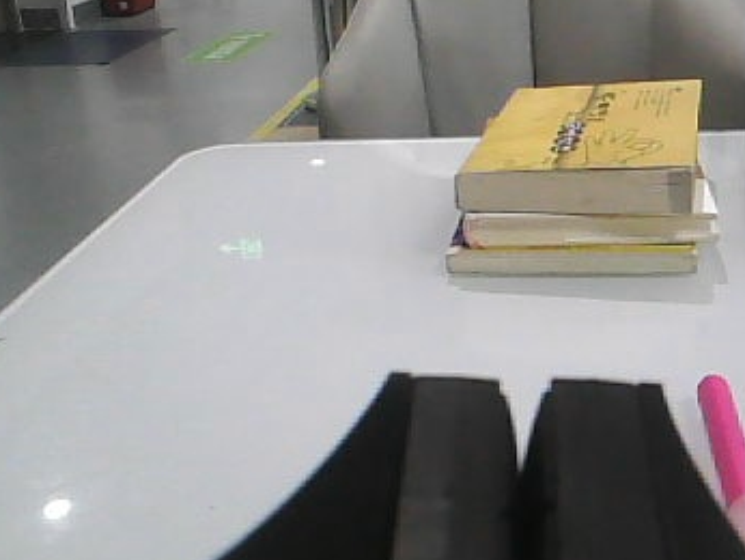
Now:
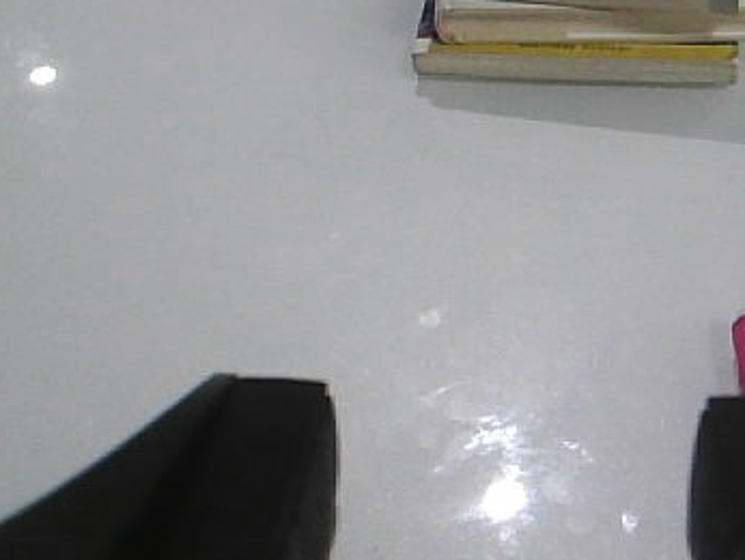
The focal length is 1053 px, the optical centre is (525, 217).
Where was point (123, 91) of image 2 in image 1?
[217, 290]
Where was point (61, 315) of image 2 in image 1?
[165, 407]
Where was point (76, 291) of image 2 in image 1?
[177, 395]
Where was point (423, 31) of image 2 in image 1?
[454, 242]
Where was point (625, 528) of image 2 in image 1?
hidden
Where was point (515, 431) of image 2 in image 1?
hidden
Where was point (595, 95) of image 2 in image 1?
[587, 282]
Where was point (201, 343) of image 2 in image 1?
[276, 419]
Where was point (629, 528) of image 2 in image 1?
hidden
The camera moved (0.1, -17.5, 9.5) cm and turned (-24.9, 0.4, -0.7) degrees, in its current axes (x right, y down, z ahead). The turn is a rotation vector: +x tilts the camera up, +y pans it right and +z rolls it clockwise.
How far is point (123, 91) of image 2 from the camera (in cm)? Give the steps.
Match in image 1: (217, 290)
Lens distortion: small
Corrected for the turn = (217, 290) rotated by (24.9, -0.4, 0.7) degrees = (189, -190)
Disparity in y = -190 − 91 = -281 px
Pixels from centre = -190 − 217 = -407 px
Depth = (focal length × move down − pixels from centre × move ahead) ÷ disparity = (1053 × (-17.5) − (-407) × 9.5) ÷ (-281) = (-18427.5 − (-3866.5)) ÷ (-281) = -14561 ÷ (-281) = 51.8 cm
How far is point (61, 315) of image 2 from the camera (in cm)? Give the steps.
Match in image 1: (165, 407)
Lens distortion: small
Corrected for the turn = (165, 407) rotated by (24.9, -0.4, 0.7) degrees = (151, -63)
Disparity in y = -63 − 315 = -378 px
Pixels from centre = -63 − 217 = -280 px
Depth = (focal length × move down − pixels from centre × move ahead) ÷ disparity = (1053 × (-17.5) − (-280) × 9.5) ÷ (-378) = (-18427.5 − (-2660)) ÷ (-378) = -15767.5 ÷ (-378) = 41.7 cm
